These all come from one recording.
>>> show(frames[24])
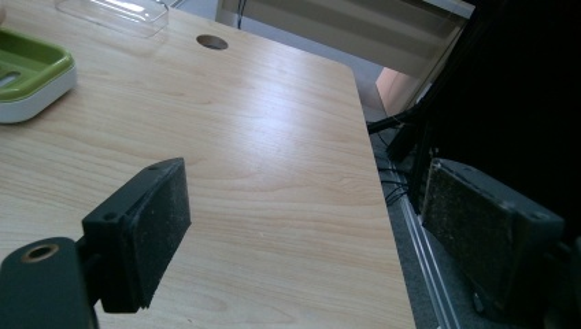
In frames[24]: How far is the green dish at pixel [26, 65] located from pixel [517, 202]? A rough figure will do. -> ~39 cm
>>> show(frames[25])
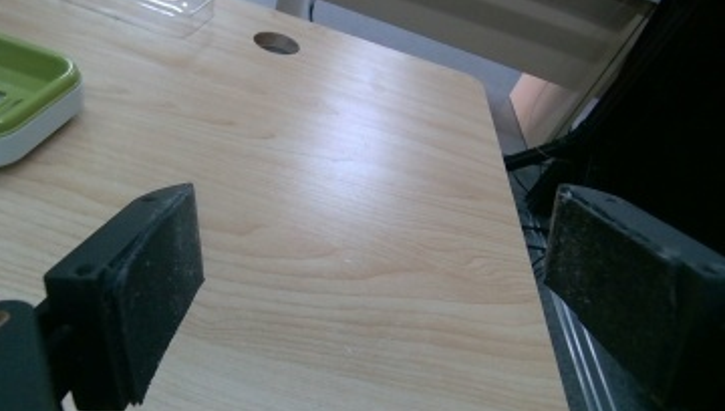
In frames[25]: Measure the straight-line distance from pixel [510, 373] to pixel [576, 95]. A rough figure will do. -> ~134 cm
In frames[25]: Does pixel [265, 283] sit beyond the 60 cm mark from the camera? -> no
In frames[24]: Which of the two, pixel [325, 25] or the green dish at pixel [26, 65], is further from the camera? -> pixel [325, 25]
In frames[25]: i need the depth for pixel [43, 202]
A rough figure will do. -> ~24 cm
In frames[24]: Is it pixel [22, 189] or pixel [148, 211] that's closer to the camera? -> pixel [148, 211]
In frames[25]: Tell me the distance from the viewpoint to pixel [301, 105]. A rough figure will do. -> ~38 cm
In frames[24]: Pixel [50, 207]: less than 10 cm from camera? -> no
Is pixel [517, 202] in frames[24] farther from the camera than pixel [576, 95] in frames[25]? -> no
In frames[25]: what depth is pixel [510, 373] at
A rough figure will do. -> ~25 cm
